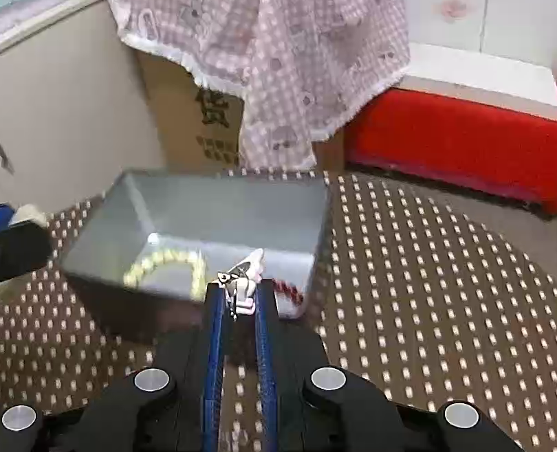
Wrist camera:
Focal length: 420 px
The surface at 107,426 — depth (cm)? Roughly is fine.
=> 6 centimeters.
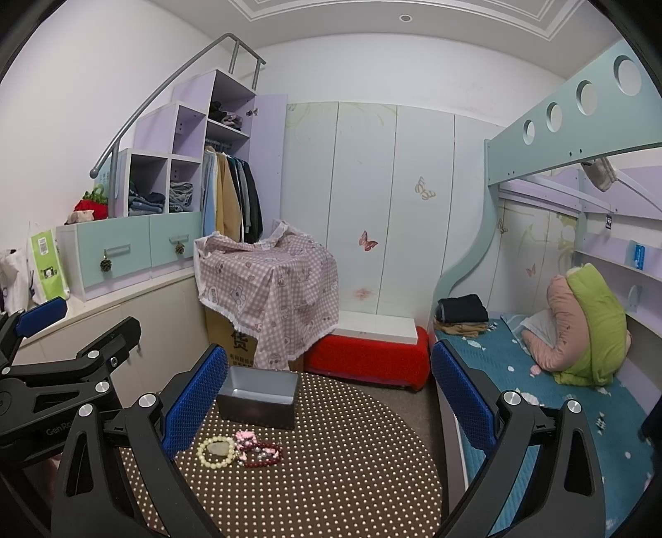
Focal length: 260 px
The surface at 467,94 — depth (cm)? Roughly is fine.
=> 126 centimeters.
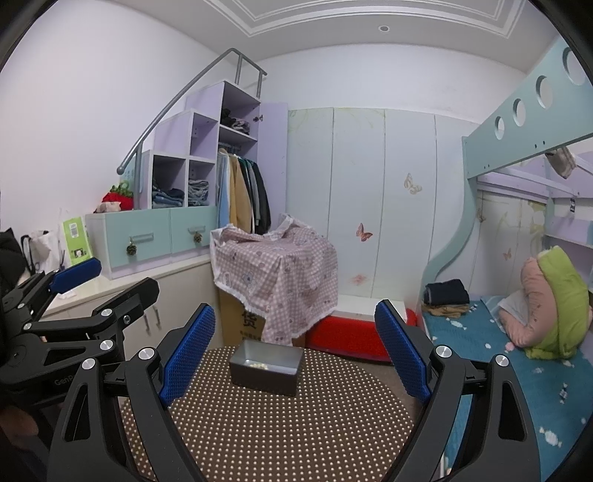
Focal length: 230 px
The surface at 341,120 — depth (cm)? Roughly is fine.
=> 156 centimeters.
